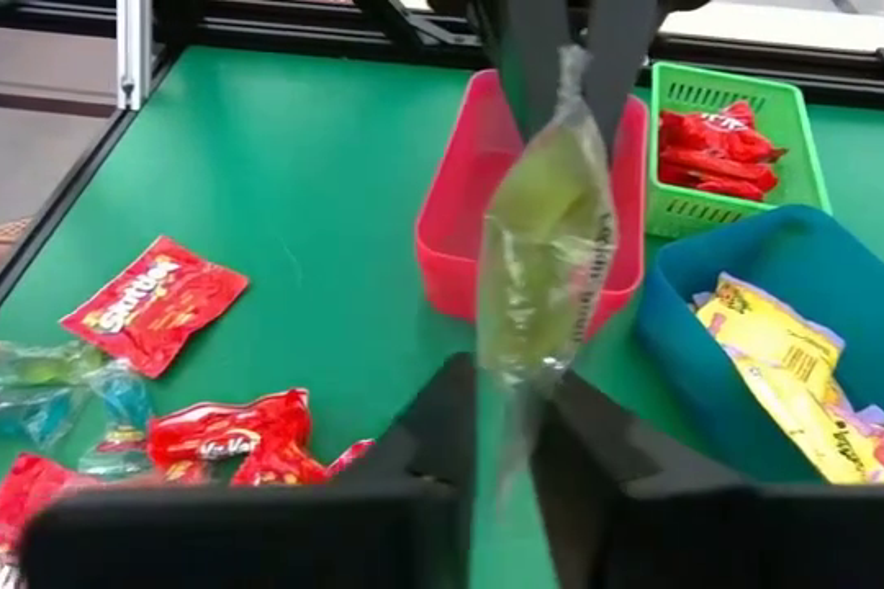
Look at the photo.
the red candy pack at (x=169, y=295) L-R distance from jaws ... left 18.2 cm
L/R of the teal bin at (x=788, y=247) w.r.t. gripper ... right
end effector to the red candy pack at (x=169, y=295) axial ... 21.6 cm
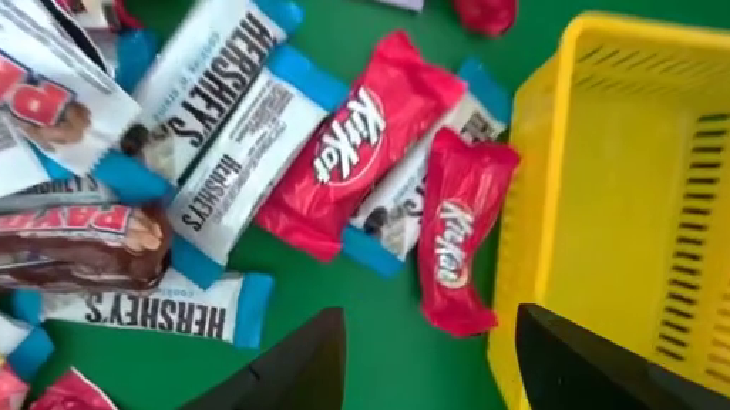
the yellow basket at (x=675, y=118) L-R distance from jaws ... right 12.5 cm
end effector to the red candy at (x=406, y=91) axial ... 9.3 cm
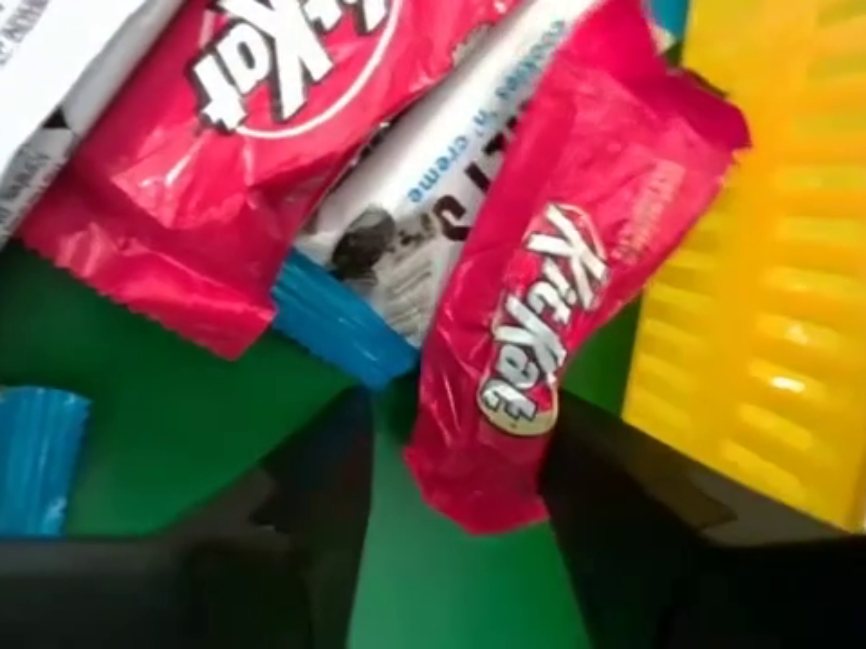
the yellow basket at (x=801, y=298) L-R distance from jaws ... right 4.5 cm
